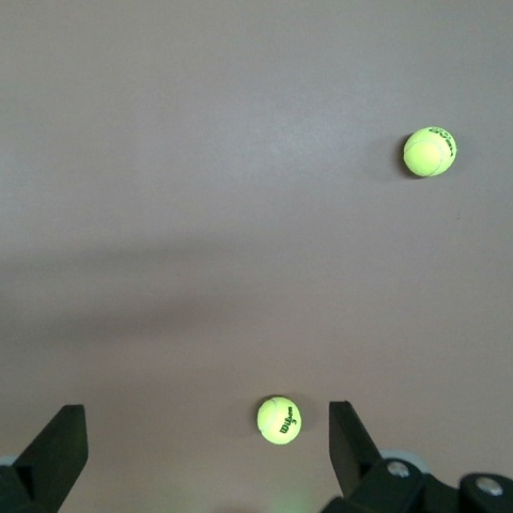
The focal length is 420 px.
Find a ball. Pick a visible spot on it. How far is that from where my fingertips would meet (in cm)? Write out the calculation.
Where the fingertips would meet: pixel (208, 408), depth ≈ 16.4 cm
Ball: pixel (431, 146), depth ≈ 54.8 cm
Ahead = object depth − fingertip depth = 54.8 − 16.4 = 38.4 cm
Right of the fingertips ≈ 27.2 cm
Down from the fingertips ≈ -20.8 cm
Distance = √(ahead² + right² + down²) = √(38.4² + 27.2² + (-20.8)²) = 51.4 cm
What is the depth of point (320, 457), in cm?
69.2
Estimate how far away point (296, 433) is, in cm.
63.1
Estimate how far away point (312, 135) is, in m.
0.596
